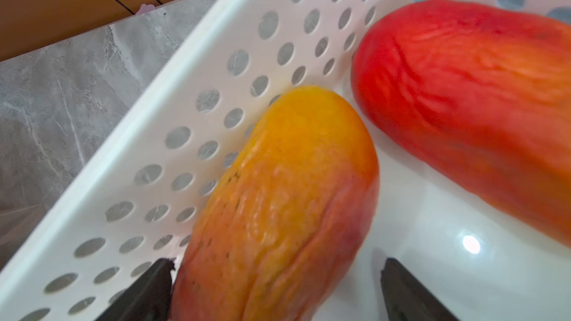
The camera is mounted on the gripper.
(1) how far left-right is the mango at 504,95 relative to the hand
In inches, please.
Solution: Right 2.5 in.
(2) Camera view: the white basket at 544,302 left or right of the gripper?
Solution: Right.
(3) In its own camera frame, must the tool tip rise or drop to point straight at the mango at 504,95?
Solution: Up.
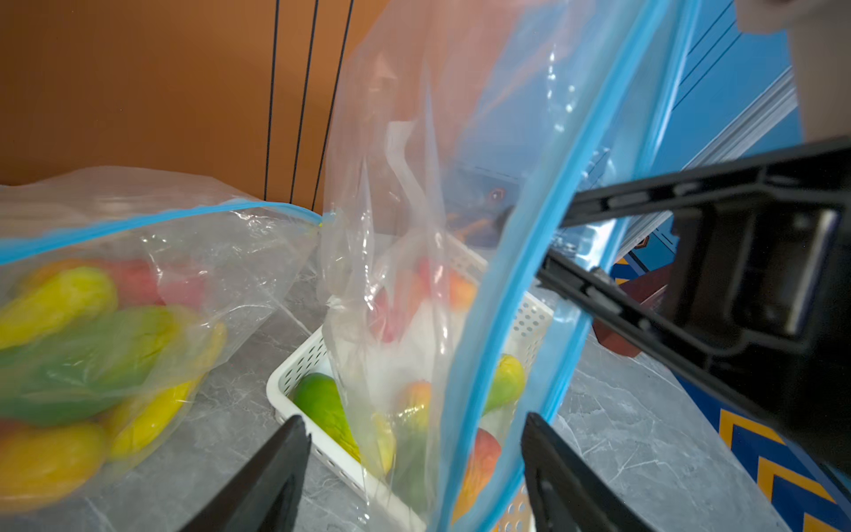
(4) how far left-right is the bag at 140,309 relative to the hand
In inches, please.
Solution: Left 7.9 in.
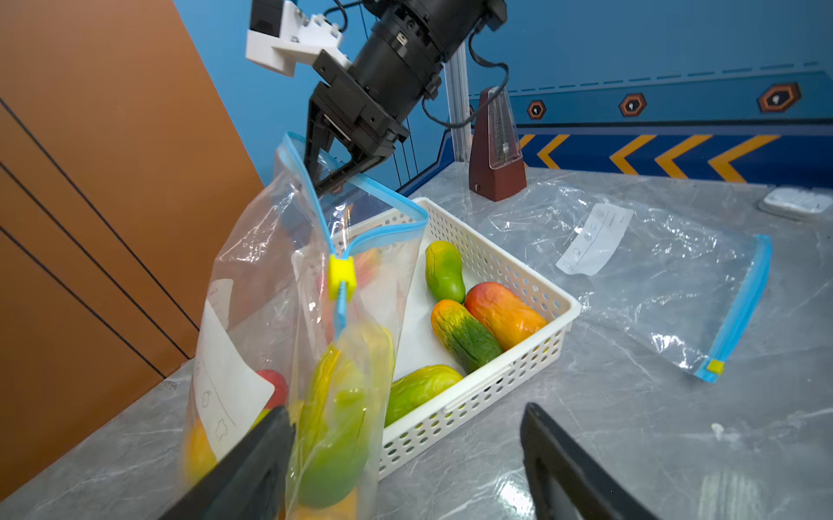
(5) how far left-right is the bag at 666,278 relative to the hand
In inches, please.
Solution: Right 13.3 in.
